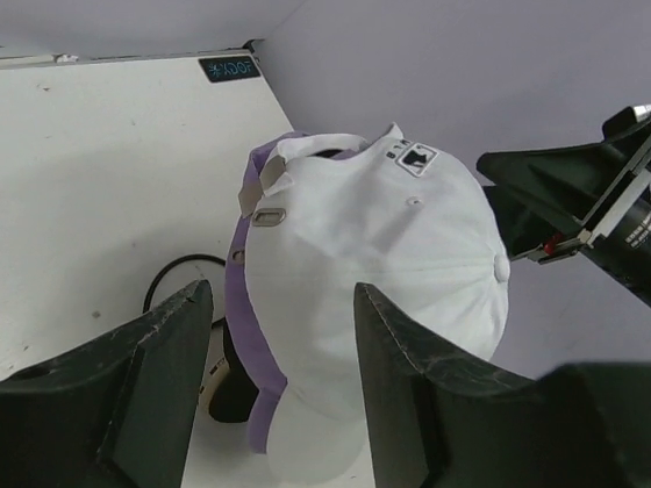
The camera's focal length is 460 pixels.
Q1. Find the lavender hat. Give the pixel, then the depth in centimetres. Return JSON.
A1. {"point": [240, 307], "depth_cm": 25.9}

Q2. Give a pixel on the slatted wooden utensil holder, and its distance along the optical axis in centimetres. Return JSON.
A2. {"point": null, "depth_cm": null}

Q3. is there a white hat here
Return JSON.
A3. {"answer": true}

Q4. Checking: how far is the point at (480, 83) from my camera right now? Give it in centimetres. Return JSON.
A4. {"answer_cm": 57.4}

